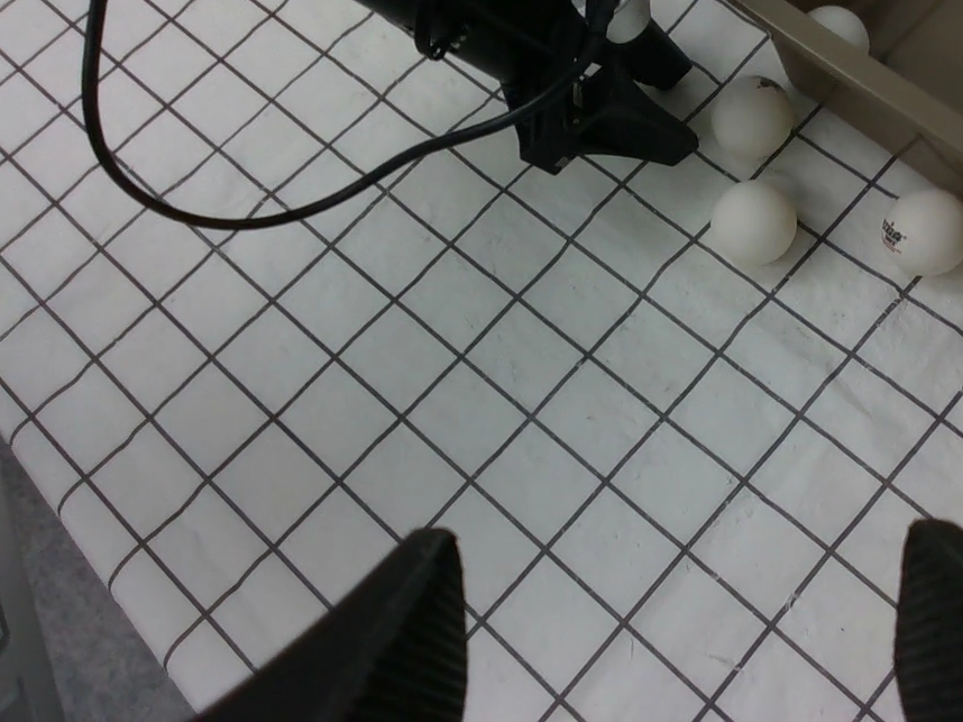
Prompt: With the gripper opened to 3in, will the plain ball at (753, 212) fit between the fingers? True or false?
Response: true

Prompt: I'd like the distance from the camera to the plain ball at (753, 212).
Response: approx. 16.2in

